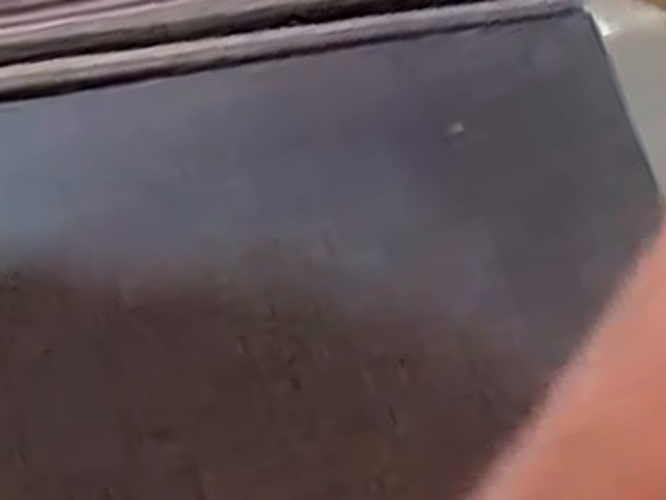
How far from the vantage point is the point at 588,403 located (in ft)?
1.256

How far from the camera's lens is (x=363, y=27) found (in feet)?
2.388

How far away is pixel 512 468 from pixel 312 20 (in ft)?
1.302

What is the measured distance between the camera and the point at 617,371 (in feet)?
1.264

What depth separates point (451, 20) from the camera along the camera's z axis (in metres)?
0.728

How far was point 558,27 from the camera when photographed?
729 mm

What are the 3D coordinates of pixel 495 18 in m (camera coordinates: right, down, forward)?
(0.086, -0.123, 0.729)

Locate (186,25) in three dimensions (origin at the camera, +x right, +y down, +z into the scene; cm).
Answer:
(-7.7, -11.7, 72.2)

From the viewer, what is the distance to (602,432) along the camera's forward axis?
1.246ft

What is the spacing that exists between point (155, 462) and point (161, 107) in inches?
8.13

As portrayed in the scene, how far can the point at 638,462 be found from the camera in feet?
1.244

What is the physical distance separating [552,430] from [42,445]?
316 millimetres

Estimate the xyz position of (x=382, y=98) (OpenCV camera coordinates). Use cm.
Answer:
(2.7, -8.2, 74.2)

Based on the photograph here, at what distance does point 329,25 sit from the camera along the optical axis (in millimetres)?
726

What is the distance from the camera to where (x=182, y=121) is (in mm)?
741

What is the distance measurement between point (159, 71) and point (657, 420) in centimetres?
41.9
